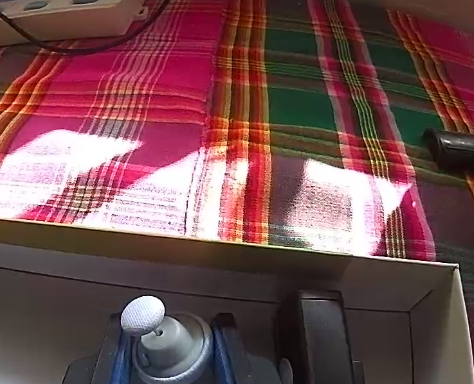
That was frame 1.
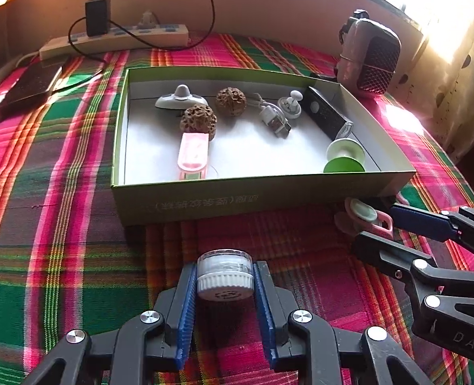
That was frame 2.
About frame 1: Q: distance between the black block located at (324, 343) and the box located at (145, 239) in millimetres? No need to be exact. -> distance from the black block located at (324, 343) to the box located at (145, 239) is roughly 58 mm
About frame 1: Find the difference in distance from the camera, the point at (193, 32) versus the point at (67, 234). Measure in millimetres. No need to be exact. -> The depth of the point at (193, 32) minus the depth of the point at (67, 234) comes out to 154 mm.
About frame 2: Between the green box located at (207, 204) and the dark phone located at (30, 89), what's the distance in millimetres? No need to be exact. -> The vector from the green box located at (207, 204) to the dark phone located at (30, 89) has a length of 264 mm.
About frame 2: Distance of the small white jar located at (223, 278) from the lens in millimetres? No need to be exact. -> Measured from the camera, the small white jar located at (223, 278) is 102 mm away.
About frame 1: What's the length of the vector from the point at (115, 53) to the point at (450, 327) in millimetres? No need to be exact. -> distance from the point at (115, 53) to the point at (450, 327) is roughly 240 mm
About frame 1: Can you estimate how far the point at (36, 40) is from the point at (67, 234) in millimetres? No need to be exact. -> The direct distance between the point at (67, 234) and the point at (36, 40) works out to 208 mm.
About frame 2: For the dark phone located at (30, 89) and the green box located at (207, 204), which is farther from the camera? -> Measured from the camera, the farther of the dark phone located at (30, 89) and the green box located at (207, 204) is the dark phone.
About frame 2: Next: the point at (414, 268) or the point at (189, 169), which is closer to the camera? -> Of the point at (189, 169) and the point at (414, 268), the one nearer the lens is the point at (414, 268).
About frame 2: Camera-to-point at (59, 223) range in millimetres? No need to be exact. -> The camera sees the point at (59, 223) at a depth of 126 mm.
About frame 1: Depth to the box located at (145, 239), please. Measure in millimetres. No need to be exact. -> Measured from the camera, the box located at (145, 239) is 110 mm away.
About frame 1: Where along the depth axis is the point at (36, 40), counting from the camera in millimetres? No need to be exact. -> The camera's distance to the point at (36, 40) comes out to 248 mm.
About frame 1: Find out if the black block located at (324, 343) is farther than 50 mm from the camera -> Yes
